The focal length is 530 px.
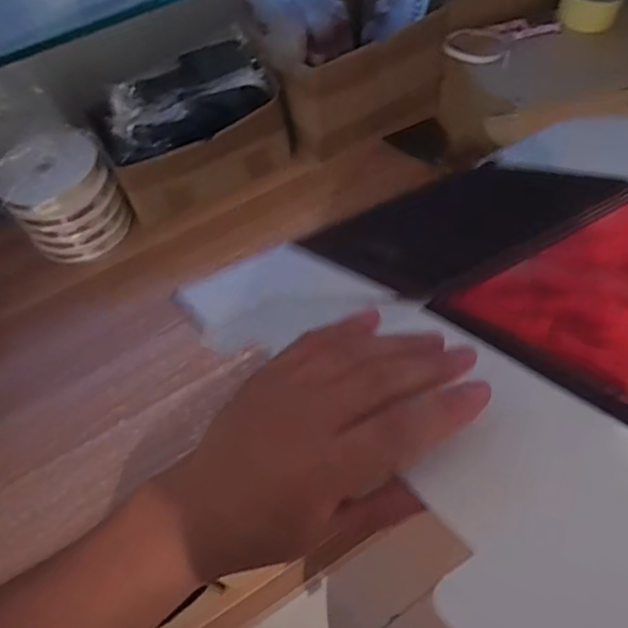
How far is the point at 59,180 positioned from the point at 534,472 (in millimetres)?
709

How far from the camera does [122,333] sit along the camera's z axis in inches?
27.12

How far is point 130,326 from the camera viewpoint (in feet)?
2.270

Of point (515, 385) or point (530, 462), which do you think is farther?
point (515, 385)

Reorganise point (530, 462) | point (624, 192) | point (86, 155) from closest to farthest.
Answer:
point (530, 462) → point (624, 192) → point (86, 155)

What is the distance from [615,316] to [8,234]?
773 mm

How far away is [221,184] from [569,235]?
55.2cm

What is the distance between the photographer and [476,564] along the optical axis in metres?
0.185

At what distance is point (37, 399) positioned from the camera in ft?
2.118

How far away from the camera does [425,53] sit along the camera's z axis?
78.8cm

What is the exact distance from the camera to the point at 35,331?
27.69 inches

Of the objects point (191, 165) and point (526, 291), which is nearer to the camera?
point (526, 291)

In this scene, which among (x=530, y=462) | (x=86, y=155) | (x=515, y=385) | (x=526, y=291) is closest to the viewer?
(x=530, y=462)

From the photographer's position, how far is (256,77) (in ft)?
2.522

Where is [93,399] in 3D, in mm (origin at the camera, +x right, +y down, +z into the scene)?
(-266, 104, 645)

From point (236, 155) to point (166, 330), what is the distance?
28.2cm

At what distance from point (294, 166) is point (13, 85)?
387 millimetres

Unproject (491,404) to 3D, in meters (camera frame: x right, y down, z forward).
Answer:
(0.073, 0.037, 0.219)

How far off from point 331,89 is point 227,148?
170 millimetres

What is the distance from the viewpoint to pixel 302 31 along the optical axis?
0.671m

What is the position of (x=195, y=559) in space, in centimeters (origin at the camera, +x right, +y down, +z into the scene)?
(-5.0, 10.4, 22.7)

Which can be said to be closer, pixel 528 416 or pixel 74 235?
pixel 528 416

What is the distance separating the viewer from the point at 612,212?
370 mm
